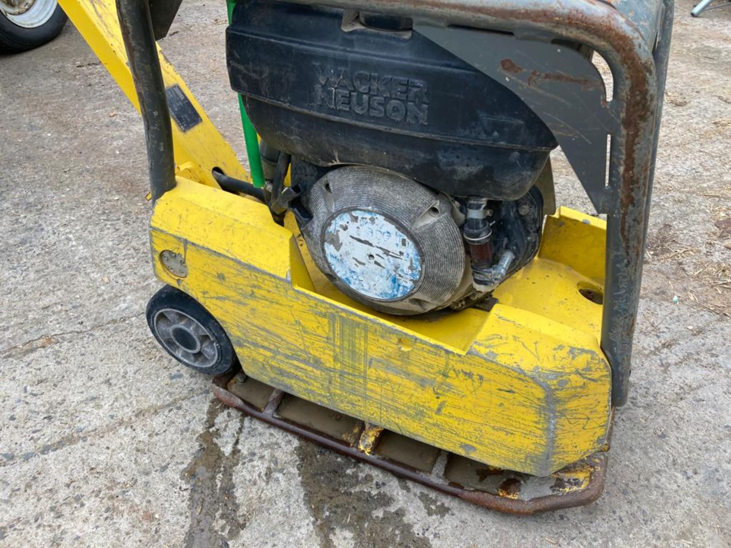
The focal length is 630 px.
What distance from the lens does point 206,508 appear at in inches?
64.5

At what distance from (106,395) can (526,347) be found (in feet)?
4.26

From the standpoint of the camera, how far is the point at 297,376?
5.44 feet

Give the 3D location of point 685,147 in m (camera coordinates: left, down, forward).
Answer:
(-1.63, -0.65, 3.20)

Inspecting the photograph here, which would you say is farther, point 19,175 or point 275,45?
point 19,175

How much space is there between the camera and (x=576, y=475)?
1.58 meters

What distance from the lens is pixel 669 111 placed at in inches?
139

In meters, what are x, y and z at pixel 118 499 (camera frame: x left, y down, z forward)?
(0.65, 0.59, 1.65)

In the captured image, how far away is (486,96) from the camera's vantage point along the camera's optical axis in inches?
39.4

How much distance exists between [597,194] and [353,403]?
864 millimetres

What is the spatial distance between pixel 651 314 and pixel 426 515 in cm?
114

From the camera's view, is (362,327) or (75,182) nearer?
(362,327)

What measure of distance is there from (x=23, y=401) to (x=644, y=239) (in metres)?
1.76

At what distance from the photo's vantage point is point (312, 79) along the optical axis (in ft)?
3.68

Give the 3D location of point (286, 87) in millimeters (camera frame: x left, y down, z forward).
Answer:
(147, -346, 1164)

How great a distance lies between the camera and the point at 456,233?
1.24 metres

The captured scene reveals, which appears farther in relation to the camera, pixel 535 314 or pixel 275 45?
pixel 535 314

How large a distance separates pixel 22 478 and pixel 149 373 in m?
0.45

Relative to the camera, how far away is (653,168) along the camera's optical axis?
1244 millimetres

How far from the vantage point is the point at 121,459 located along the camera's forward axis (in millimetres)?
1746

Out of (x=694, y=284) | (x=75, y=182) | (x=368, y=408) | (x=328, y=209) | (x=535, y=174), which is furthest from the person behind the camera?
(x=75, y=182)

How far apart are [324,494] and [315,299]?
58 centimetres

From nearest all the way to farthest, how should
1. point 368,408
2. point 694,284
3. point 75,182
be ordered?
point 368,408
point 694,284
point 75,182
